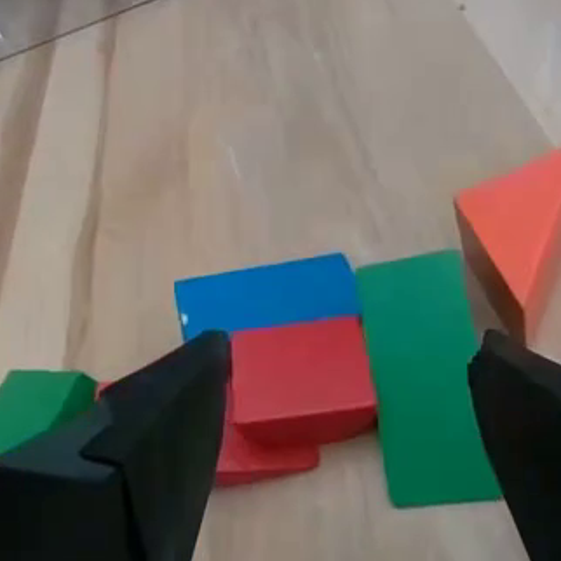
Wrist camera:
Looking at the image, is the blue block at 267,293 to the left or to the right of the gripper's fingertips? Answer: left
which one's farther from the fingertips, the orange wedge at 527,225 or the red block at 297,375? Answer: orange wedge
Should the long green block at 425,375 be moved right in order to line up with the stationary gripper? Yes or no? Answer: no
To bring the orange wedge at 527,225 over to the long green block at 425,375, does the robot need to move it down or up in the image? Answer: down
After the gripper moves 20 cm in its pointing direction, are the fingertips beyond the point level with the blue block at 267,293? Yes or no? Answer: yes
